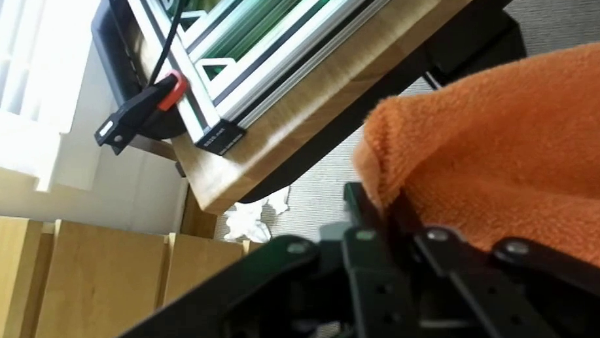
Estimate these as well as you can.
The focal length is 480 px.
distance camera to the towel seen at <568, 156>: 171 millimeters
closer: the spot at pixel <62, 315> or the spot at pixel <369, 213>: The spot at pixel <369, 213>
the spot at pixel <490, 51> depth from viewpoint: 518 millimeters
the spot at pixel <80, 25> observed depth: 1144 millimeters
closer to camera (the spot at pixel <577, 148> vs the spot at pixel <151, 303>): The spot at pixel <577, 148>
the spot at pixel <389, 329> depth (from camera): 86 millimeters
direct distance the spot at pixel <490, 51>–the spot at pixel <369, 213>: 438 millimeters
